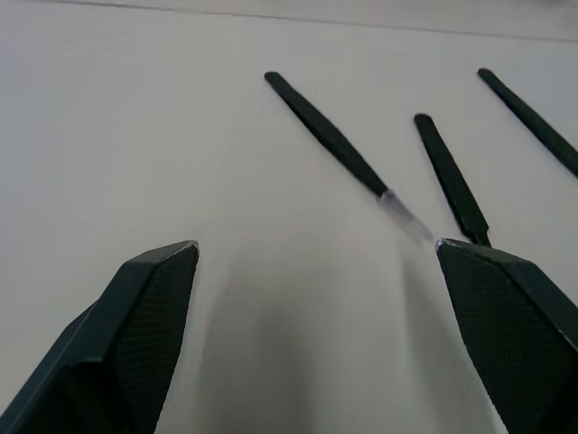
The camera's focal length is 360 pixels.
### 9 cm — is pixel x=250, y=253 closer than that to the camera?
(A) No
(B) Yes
(A)

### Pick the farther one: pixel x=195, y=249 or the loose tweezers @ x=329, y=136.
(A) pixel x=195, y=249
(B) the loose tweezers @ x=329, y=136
(B)

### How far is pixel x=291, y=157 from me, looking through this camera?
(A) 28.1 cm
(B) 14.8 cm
(B)

